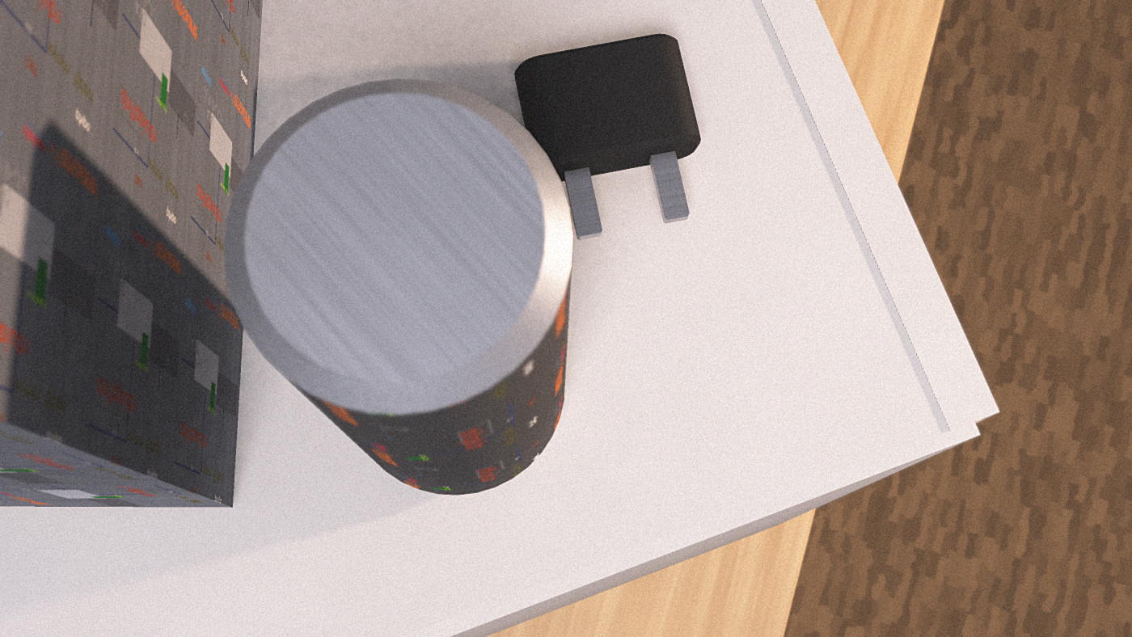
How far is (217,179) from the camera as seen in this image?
1.002ft

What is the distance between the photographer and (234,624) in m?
0.317

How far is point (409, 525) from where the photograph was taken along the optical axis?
0.322 metres

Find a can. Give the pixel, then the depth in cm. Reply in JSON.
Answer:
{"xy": [411, 277], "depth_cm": 19.8}

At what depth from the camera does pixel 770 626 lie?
61.6cm

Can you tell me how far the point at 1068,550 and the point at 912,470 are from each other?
0.620 ft

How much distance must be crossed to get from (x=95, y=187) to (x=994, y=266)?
1.438 m

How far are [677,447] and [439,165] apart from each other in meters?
0.145

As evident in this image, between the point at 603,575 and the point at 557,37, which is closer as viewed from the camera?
the point at 603,575

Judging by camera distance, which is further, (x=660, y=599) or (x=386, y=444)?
(x=660, y=599)

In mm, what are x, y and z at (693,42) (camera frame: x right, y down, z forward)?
(33, -73, 351)

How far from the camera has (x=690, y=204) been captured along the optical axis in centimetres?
34.1

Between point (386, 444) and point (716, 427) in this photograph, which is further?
point (716, 427)

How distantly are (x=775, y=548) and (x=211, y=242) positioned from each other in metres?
0.389

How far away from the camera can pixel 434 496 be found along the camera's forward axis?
1.063 feet

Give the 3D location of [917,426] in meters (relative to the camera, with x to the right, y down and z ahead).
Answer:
(0.086, 0.027, 0.329)

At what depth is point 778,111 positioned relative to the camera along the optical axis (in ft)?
1.140

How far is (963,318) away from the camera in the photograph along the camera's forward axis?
152.8 cm
